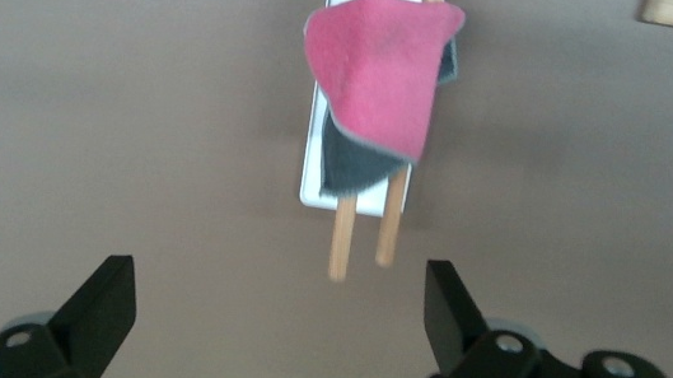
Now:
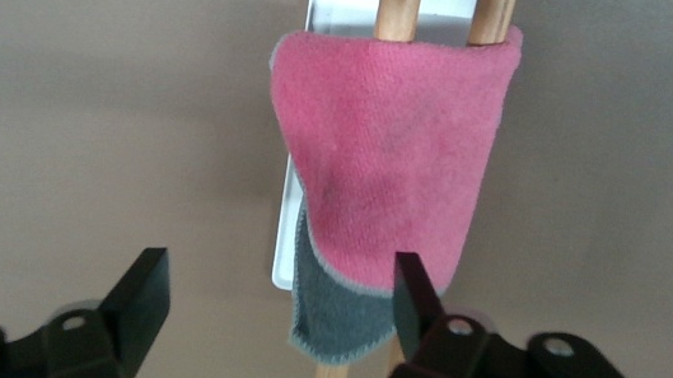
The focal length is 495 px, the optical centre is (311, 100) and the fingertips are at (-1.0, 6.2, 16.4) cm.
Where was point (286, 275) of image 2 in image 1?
[310, 195]
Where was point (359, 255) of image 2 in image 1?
[361, 119]
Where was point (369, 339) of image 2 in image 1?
[368, 180]
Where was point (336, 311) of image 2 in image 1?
[349, 160]
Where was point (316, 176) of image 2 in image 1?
[335, 83]
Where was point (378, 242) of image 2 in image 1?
[372, 110]
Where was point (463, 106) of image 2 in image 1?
[418, 34]
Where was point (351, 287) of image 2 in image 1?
[357, 141]
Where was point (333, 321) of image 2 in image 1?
[347, 167]
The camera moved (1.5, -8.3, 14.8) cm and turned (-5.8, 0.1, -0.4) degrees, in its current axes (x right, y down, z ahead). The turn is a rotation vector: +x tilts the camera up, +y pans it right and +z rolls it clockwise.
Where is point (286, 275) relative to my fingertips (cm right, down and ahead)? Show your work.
Same point in image 1: (310, 195)
Lens distortion: small
Corrected for the turn = (310, 195) rotated by (5.8, -0.1, 0.4) degrees = (309, 144)
Disparity in y = 144 - 275 = -131 px
Pixels from centre = 144 - 100 = 44 px
Depth = (focal length * move down - pixels from centre * move ahead) / disparity = (495 * (-8.3) - 44 * 14.8) / (-131) = (-4108.5 - 651.2) / (-131) = -4759.7 / (-131) = 36.3 cm
Right of the camera = (x - centre x) * depth / focal length = (286 - 311) * 36.3 / 495 = -1.8 cm
Down from the camera = (y - centre y) * depth / focal length = (275 - 100) * 36.3 / 495 = 12.8 cm
Offset = (right, down, depth) - fingertips = (-1.8, 12.8, 36.3) - (-1.0, 6.2, 16.4) = (-0.8, 6.6, 19.9) cm
Between the fingers? no
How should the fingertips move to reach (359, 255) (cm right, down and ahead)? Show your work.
Same point in image 1: (361, 119)
Lens distortion: small
Corrected for the turn = (361, 119) rotated by (5.8, -0.1, 0.4) degrees = (360, 69)
Disparity in y = 69 - 255 = -186 px
Pixels from centre = 69 - 100 = -31 px
Depth = (focal length * move down - pixels from centre * move ahead) / disparity = (495 * (-8.3) - (-31) * 14.8) / (-186) = (-4108.5 - (-458.8)) / (-186) = -3649.7 / (-186) = 19.6 cm
Right of the camera = (x - centre x) * depth / focal length = (359 - 311) * 19.6 / 495 = 1.9 cm
Down from the camera = (y - centre y) * depth / focal length = (255 - 100) * 19.6 / 495 = 6.1 cm
Offset = (right, down, depth) - fingertips = (1.9, 6.1, 19.6) - (-1.0, 6.2, 16.4) = (2.9, -0.1, 3.2) cm
Between the fingers? no
